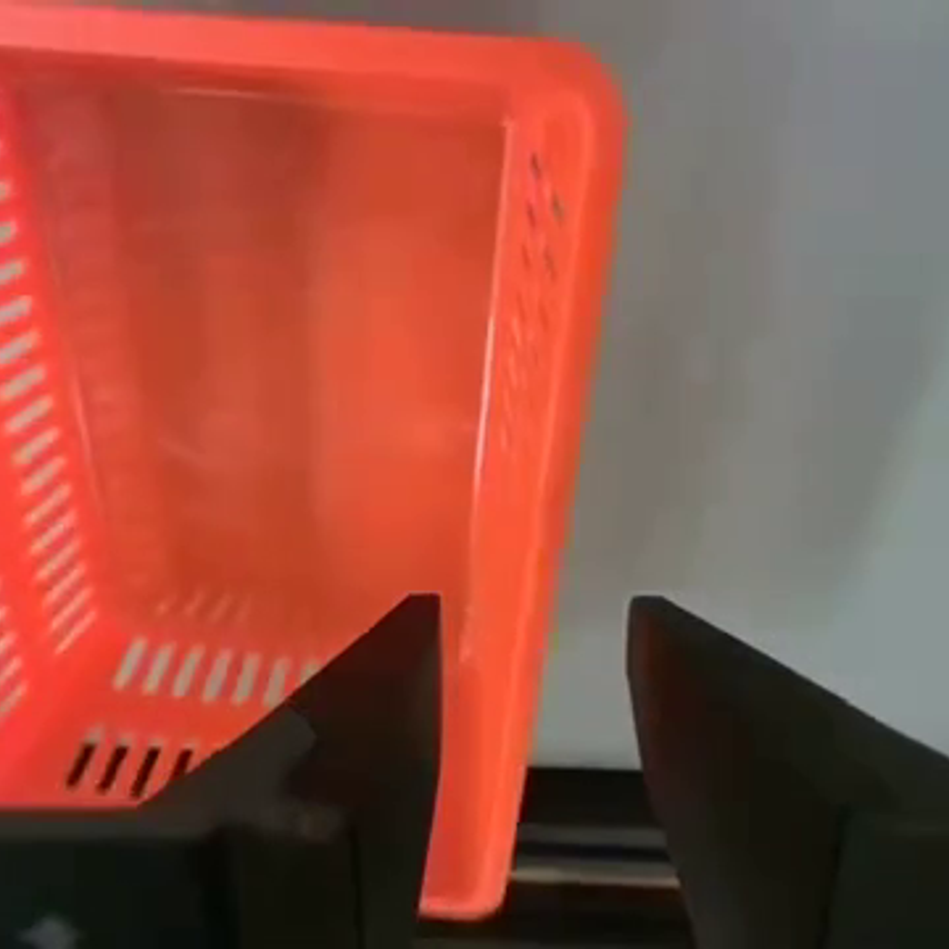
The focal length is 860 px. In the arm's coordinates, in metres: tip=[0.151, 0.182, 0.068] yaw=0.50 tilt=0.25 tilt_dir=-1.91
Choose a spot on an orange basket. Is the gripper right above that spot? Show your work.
Orange basket: at (193, 396)
Spot straight below the gripper: (556, 539)
Gap right in the image ~ -0.095 m
Gap up in the image ~ -0.013 m (measured parallel to the ground, though from here the point appears above the landing spot)
Image right, in the arm's axes = (cos(yaw), sin(yaw)) = (cos(0.50), sin(0.50)) = (0.878, 0.479)
Image up, in the arm's axes = (-sin(yaw), cos(yaw)) = (-0.479, 0.878)
Move = gap right * image right + gap up * image up = -0.095 * (0.878, 0.479) + (-0.013) * (-0.479, 0.878) = (-0.077, -0.057) m
Target = tip + move = (0.151, 0.182) + (-0.077, -0.057) = (0.074, 0.125) m
Distance to move = sqrt((-0.077)**2 + (-0.057)**2) = 0.096 m
Lined up (within 0.02 m)? 0.096 >= 0.02, so no
